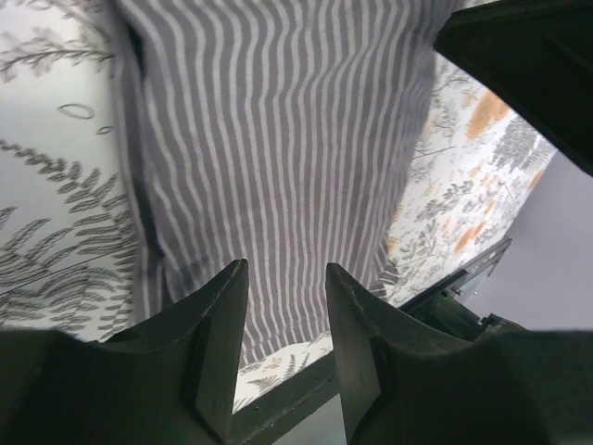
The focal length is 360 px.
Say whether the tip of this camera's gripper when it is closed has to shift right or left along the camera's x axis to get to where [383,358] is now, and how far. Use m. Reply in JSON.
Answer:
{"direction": "right", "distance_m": 0.017}

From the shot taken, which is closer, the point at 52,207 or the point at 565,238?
the point at 52,207

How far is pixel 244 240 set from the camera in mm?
180

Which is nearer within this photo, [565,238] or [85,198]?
[85,198]

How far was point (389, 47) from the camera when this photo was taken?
0.166m

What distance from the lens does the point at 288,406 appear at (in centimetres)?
36.1

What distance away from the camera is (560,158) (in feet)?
1.952

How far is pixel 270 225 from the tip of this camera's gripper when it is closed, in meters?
0.042

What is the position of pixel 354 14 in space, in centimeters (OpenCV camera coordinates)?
(2.6, -8.5, 14.4)

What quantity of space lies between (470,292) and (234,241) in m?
0.674

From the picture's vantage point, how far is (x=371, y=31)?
15.5 cm

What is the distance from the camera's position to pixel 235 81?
0.425 ft

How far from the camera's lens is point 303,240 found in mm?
212

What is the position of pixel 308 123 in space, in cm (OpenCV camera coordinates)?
(0.9, -4.7, 16.6)

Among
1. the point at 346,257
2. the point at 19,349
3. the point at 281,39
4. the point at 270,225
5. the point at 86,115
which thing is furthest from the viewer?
the point at 346,257

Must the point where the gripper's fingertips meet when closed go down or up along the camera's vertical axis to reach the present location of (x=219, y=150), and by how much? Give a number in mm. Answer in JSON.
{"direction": "up", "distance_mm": 47}

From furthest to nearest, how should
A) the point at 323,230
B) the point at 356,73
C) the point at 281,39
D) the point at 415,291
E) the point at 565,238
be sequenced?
the point at 565,238, the point at 415,291, the point at 323,230, the point at 356,73, the point at 281,39

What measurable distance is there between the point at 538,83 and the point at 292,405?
1.124 ft

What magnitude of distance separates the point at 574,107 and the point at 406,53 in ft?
0.249

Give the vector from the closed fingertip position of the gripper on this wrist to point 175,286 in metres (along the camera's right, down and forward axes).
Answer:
(-0.049, 0.009, 0.013)

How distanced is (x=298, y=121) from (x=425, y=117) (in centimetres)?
10.0

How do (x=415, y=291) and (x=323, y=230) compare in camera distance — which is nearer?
(x=323, y=230)

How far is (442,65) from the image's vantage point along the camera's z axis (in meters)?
0.216

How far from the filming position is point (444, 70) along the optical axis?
0.221 metres

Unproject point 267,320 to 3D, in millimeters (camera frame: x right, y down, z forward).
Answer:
(-14, 61, 235)

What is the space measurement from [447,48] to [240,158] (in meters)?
0.092

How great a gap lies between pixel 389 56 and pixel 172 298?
15.1 centimetres
